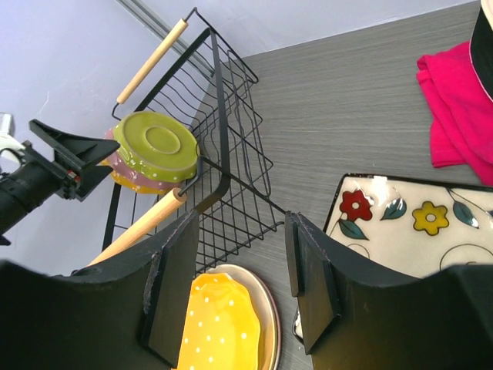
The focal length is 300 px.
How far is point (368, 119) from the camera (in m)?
0.455
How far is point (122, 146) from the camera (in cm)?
58.3
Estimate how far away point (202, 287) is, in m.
0.493
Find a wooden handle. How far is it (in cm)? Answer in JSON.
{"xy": [182, 25], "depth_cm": 59.0}
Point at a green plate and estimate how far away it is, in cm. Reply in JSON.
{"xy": [158, 146], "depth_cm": 62.5}
